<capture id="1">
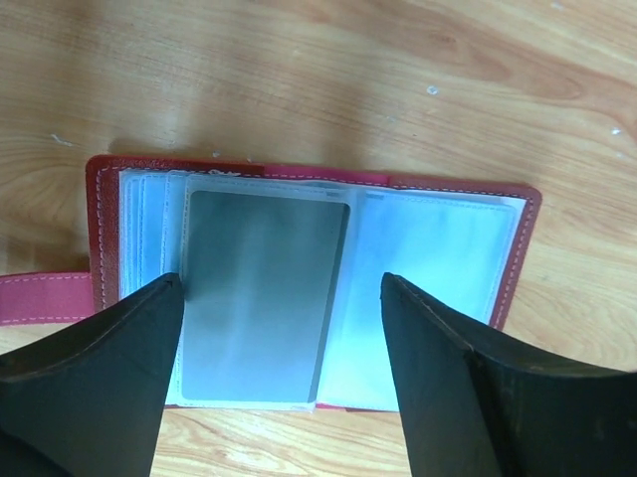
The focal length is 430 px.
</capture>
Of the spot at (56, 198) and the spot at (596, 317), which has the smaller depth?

The spot at (56, 198)

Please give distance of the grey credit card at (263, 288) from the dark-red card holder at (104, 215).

About 2.4 inches

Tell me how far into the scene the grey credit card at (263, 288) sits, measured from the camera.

About 6.0 inches

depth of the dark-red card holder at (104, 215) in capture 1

About 5.4 inches

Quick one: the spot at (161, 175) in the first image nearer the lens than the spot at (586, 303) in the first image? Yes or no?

Yes

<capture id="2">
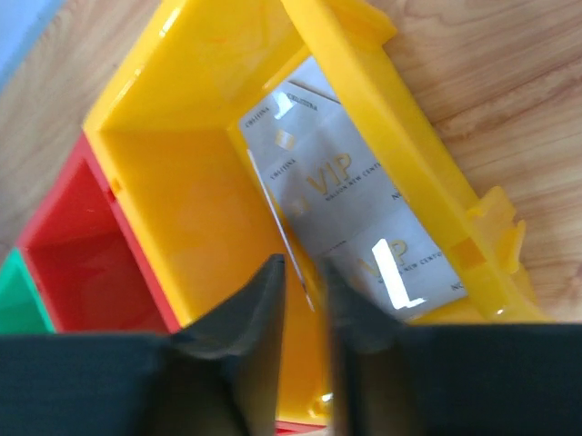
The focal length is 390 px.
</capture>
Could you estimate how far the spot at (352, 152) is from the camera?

About 7.2 inches

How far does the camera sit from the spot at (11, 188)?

About 17.3 inches

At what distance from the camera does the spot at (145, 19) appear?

About 10.3 inches

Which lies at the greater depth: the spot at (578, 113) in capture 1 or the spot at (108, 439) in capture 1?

The spot at (578, 113) in capture 1

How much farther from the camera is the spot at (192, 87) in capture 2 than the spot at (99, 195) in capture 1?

1.6 inches

